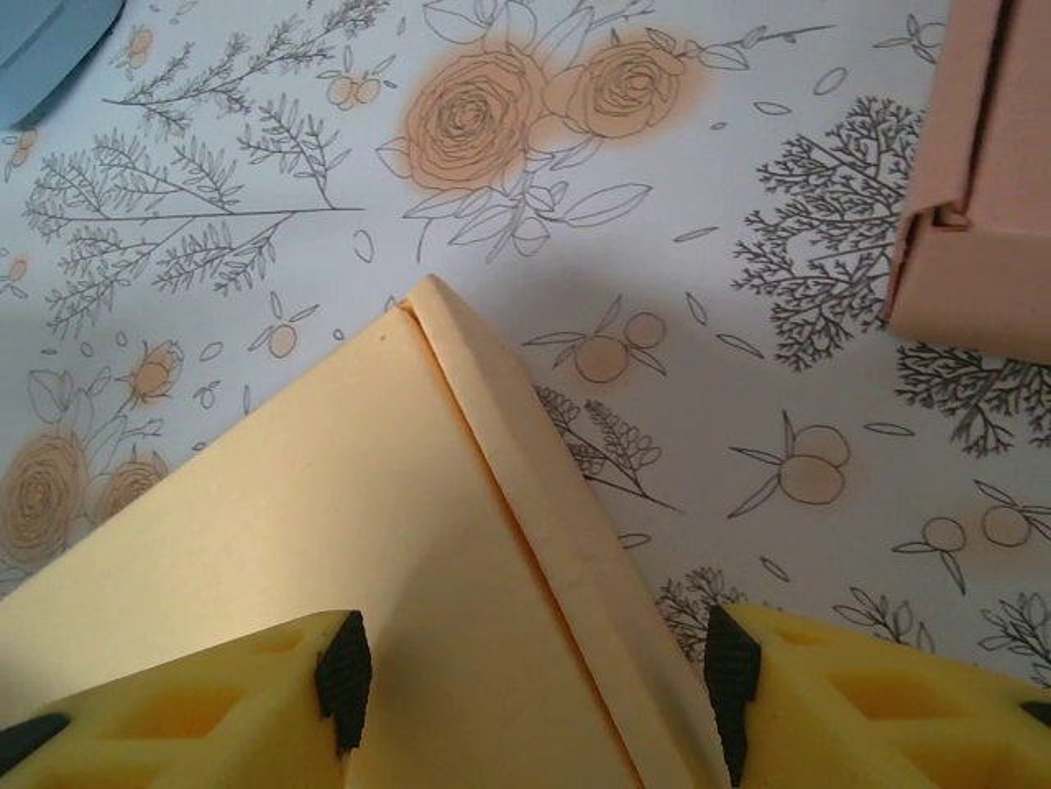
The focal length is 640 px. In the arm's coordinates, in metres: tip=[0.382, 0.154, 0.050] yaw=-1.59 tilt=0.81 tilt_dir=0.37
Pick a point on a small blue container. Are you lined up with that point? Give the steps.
Small blue container: pixel (45, 33)
Going straight down, the gripper lands at: (538, 638)
Offset right in the picture ≈ -0.186 m
Offset up in the picture ≈ 0.197 m
Picture right, in the arm's axes = (cos(yaw), sin(yaw)) = (cos(-1.59), sin(-1.59)) = (-0.019, -1.000)
Picture up, in the arm's axes = (-sin(yaw), cos(yaw)) = (1.000, -0.019)
Move = offset right * picture right + offset up * picture up = -0.186 * (-0.019, -1.000) + 0.197 * (1.000, -0.019) = (0.201, 0.182) m
Goal = tip + move = (0.382, 0.154) + (0.201, 0.182) = (0.583, 0.336) m
Length of the move = sqrt(0.201^2 + 0.182^2) = 0.271 m
Lined up (within 0.02 m)? 0.271 >= 0.02, so no
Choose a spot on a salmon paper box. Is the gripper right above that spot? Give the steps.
Salmon paper box: pixel (972, 255)
Going straight down, the gripper lands at: (538, 638)
Offset right in the picture ≈ 0.063 m
Offset up in the picture ≈ 0.048 m
Picture right, in the arm's axes = (cos(yaw), sin(yaw)) = (cos(-1.59), sin(-1.59)) = (-0.019, -1.000)
Picture up, in the arm's axes = (-sin(yaw), cos(yaw)) = (1.000, -0.019)
Move = offset right * picture right + offset up * picture up = 0.063 * (-0.019, -1.000) + 0.048 * (1.000, -0.019) = (0.047, -0.064) m
Goal = tip + move = (0.382, 0.154) + (0.047, -0.064) = (0.429, 0.090) m
Length of the move = sqrt(0.047^2 + (-0.064)^2) = 0.079 m
Lined up (within 0.02 m)? 0.079 >= 0.02, so no
